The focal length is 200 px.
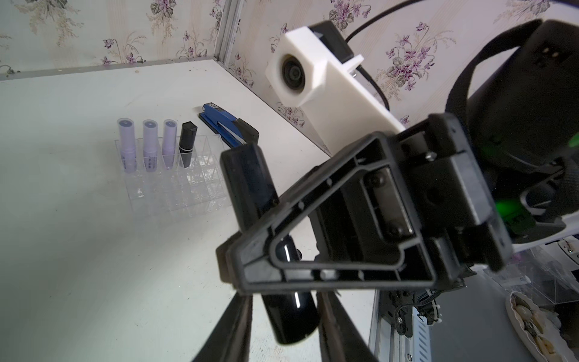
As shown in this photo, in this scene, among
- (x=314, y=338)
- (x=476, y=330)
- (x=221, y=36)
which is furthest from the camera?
(x=221, y=36)

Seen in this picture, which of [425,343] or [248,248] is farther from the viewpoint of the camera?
[425,343]

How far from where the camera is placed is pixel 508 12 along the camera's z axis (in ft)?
1.402

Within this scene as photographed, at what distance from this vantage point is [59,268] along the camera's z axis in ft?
0.736

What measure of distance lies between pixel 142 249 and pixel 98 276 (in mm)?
48

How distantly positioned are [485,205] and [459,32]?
0.603 m

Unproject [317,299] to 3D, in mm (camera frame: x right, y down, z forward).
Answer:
(14, 51, 92)

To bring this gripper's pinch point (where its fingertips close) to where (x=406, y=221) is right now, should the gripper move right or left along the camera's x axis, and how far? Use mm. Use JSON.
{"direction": "right", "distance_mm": 50}

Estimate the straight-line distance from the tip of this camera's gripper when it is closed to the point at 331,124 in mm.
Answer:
99

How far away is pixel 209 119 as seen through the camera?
18.44 inches

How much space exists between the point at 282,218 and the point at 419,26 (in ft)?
2.117

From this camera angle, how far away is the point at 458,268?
0.085m

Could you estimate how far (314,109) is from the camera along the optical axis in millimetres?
138

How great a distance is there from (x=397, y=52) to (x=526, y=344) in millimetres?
778

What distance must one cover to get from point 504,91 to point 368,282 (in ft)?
0.421

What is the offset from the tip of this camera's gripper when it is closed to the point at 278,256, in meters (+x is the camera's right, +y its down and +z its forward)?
(-0.003, -0.023, -0.019)

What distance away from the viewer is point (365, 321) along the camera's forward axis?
35.7 cm

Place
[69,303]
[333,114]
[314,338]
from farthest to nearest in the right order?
[314,338]
[69,303]
[333,114]

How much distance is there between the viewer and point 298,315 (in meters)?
0.080

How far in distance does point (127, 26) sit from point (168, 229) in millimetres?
467

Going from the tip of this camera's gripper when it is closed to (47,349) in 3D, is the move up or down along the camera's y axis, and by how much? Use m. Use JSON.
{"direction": "down", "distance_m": 0.100}

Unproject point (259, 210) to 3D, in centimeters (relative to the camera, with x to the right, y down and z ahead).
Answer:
(-1.1, 1.2, 8.4)

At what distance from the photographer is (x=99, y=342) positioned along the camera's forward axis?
0.677ft

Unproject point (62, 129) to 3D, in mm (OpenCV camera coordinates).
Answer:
(-348, -71, 315)

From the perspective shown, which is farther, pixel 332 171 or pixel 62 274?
pixel 62 274

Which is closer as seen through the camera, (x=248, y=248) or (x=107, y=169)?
(x=248, y=248)

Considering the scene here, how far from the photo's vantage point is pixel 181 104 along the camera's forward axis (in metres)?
0.471
